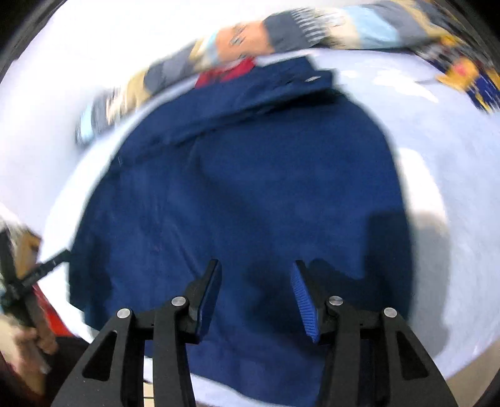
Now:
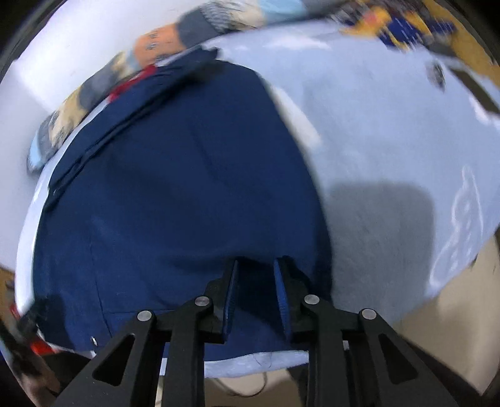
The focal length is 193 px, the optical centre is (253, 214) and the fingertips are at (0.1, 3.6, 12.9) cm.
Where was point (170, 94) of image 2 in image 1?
[280, 105]
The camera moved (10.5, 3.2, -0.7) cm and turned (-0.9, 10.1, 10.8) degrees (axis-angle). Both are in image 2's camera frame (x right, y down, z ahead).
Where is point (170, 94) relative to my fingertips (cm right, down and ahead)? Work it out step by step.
In image 1: (280, 105)
Lens distortion: too large to triangulate
Depth by eye ~ 22.4 cm
Right of the camera ~ -12.4 cm
Down from the camera ~ -17.7 cm
From the fingertips = (right, down, depth) - fingertips = (-12.4, -17.7, 22.4) - (0.1, 3.6, 12.9) = (-12.5, -21.3, 9.5) cm
Is that point where the fingertips would close? no
